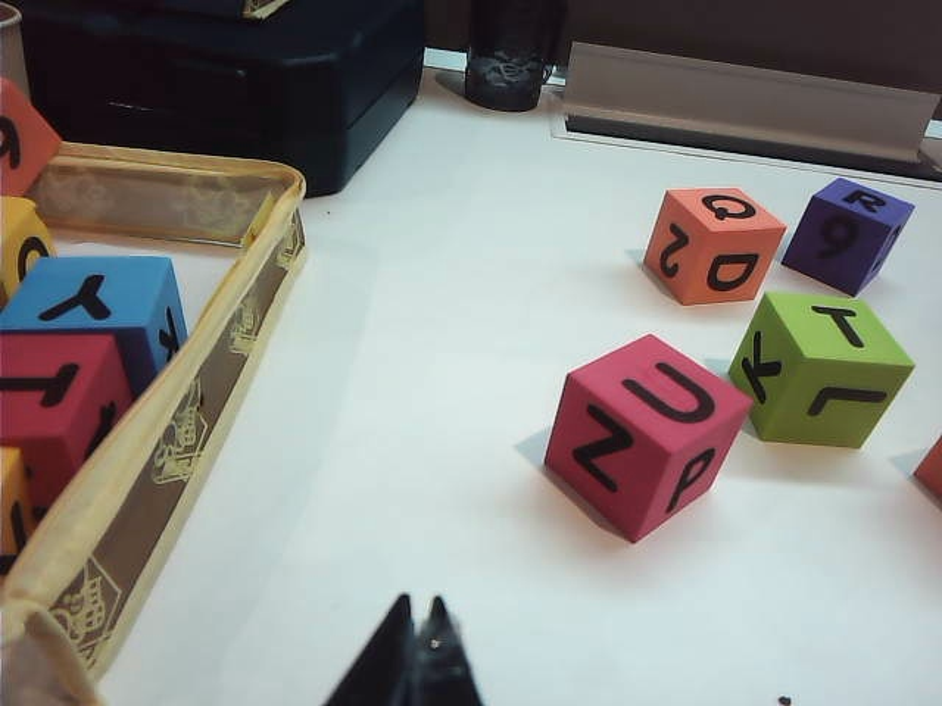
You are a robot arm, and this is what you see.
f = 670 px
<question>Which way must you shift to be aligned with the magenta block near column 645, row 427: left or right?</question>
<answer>Right.</answer>
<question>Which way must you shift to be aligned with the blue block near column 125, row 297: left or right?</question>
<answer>Left.</answer>
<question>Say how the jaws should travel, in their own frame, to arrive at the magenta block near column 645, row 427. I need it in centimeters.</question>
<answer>6.4 cm right / 5.5 cm down / 12.7 cm forward.</answer>
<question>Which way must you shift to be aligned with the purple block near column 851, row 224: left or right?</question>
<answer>Right.</answer>
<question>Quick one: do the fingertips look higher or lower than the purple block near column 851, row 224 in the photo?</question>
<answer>Lower.</answer>
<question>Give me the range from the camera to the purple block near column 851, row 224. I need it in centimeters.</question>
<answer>~41.1 cm.</answer>
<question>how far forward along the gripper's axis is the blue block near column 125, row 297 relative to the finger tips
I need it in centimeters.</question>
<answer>~16.6 cm.</answer>
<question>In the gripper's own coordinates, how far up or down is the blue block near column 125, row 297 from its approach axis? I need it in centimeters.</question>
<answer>2.4 cm down.</answer>
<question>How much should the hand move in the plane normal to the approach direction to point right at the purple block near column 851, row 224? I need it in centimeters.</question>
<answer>23.1 cm right / 5.0 cm down.</answer>
